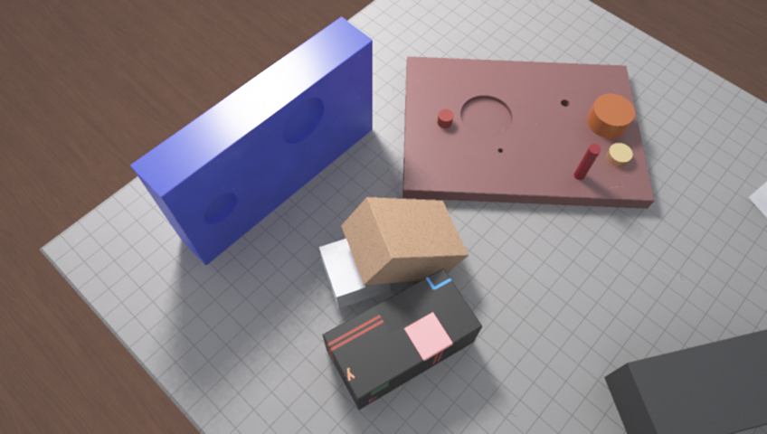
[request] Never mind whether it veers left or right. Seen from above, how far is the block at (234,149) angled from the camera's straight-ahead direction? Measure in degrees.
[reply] Around 42 deg
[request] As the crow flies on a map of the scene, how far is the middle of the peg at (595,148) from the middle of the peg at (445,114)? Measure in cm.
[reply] Around 12.3cm
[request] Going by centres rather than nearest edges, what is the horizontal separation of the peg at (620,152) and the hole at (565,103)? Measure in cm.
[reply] Around 6.9cm
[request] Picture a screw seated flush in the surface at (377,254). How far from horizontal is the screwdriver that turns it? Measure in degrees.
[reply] Around 34 deg
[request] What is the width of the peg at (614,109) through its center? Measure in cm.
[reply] Around 3.5cm
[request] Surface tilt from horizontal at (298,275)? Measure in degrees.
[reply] Around 0 deg
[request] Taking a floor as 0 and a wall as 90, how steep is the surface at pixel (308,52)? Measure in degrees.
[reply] Around 0 deg
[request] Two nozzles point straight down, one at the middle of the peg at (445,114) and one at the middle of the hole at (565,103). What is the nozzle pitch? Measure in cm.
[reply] Around 11.2cm
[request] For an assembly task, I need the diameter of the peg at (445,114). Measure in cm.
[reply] Around 1.3cm
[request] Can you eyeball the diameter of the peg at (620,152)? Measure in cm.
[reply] Around 1.9cm
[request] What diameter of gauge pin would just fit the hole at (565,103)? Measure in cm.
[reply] Around 0.8cm
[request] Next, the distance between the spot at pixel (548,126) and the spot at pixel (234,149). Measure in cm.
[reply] Around 27.5cm
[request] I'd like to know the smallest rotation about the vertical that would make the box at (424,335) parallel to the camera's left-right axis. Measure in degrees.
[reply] Around 30 deg
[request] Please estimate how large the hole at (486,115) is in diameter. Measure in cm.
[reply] Around 4.6cm
